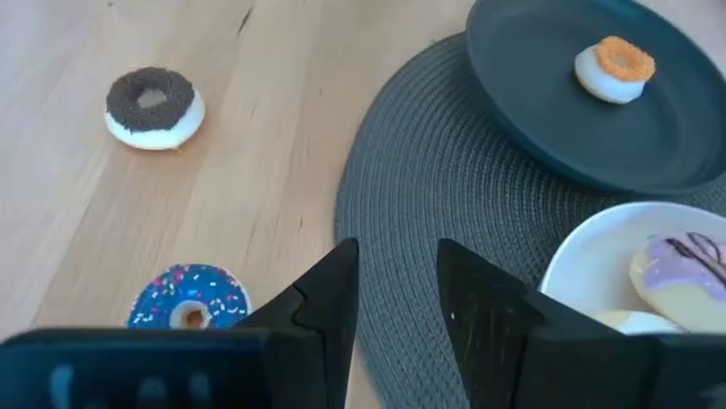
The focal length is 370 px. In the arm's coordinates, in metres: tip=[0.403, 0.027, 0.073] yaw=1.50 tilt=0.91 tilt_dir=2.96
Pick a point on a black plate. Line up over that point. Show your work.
Black plate: pixel (641, 147)
Going straight down, the gripper lands at: (360, 328)
Error right in the image ≈ 0.187 m
Error up in the image ≈ 0.122 m
Image right, in the arm's axes = (cos(yaw), sin(yaw)) = (cos(1.50), sin(1.50)) = (0.071, 0.997)
Image up, in the arm's axes = (-sin(yaw), cos(yaw)) = (-0.997, 0.071)
Move = error right · image right + error up · image up = 0.187 · (0.071, 0.997) + 0.122 · (-0.997, 0.071) = (-0.108, 0.195) m
New position = tip + move = (0.403, 0.027) + (-0.108, 0.195) = (0.295, 0.222) m
Distance to move = √((-0.108)² + 0.195²) = 0.223 m
Already lined up (within 0.02 m)? 0.223 ≥ 0.02, so no
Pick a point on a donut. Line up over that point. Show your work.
Donut: pixel (154, 103)
Going straight down, the gripper lands at: (360, 328)
Error right in the image ≈ -0.115 m
Error up in the image ≈ 0.105 m
Image right, in the arm's axes = (cos(yaw), sin(yaw)) = (cos(1.50), sin(1.50)) = (0.071, 0.997)
Image up, in the arm's axes = (-sin(yaw), cos(yaw)) = (-0.997, 0.071)
Move = error right · image right + error up · image up = -0.115 · (0.071, 0.997) + 0.105 · (-0.997, 0.071) = (-0.113, -0.107) m
New position = tip + move = (0.403, 0.027) + (-0.113, -0.107) = (0.290, -0.080) m
Distance to move = √((-0.113)² + (-0.107)²) = 0.156 m
Already lined up (within 0.02 m)? 0.156 ≥ 0.02, so no
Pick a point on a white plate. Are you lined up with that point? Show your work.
White plate: pixel (585, 282)
Going straight down, the gripper lands at: (360, 328)
Error right in the image ≈ 0.119 m
Error up in the image ≈ 0.026 m
Image right, in the arm's axes = (cos(yaw), sin(yaw)) = (cos(1.50), sin(1.50)) = (0.071, 0.997)
Image up, in the arm's axes = (-sin(yaw), cos(yaw)) = (-0.997, 0.071)
Move = error right · image right + error up · image up = 0.119 · (0.071, 0.997) + 0.026 · (-0.997, 0.071) = (-0.017, 0.120) m
New position = tip + move = (0.403, 0.027) + (-0.017, 0.120) = (0.386, 0.147) m
Distance to move = √((-0.017)² + 0.120²) = 0.121 m
Lined up (within 0.02 m)? 0.121 ≥ 0.02, so no
